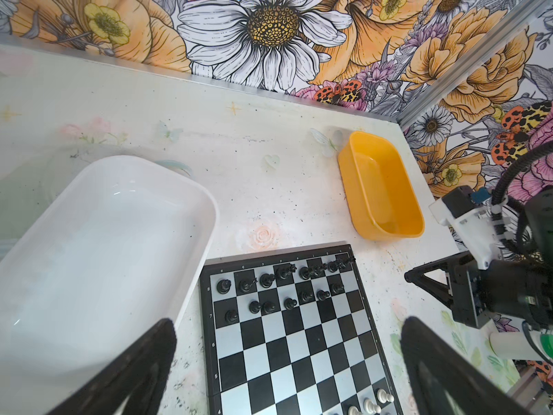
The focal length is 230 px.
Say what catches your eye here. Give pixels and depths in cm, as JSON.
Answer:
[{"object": "white oblong tub", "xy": [196, 215], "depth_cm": 36.5}]

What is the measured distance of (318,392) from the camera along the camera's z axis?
1.082 ft

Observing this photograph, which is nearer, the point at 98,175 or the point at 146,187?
the point at 98,175

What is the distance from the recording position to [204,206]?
0.34 m

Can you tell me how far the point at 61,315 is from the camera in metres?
0.28

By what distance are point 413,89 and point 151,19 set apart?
720 mm

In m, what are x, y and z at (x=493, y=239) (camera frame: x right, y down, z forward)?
(0.255, 0.034, 0.259)

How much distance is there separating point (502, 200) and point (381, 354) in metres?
0.29

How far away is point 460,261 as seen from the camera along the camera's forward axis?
272 mm

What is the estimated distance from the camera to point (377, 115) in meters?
0.77

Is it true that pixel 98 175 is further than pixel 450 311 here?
No

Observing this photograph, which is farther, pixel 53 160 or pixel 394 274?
pixel 394 274

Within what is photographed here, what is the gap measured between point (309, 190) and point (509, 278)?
331 millimetres

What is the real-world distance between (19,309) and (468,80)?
1.01 m

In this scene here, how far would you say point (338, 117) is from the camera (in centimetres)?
64.3

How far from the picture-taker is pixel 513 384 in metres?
0.50

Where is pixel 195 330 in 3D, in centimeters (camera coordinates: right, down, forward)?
(-10.4, 15.0, 31.7)

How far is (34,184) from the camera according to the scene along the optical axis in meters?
0.32
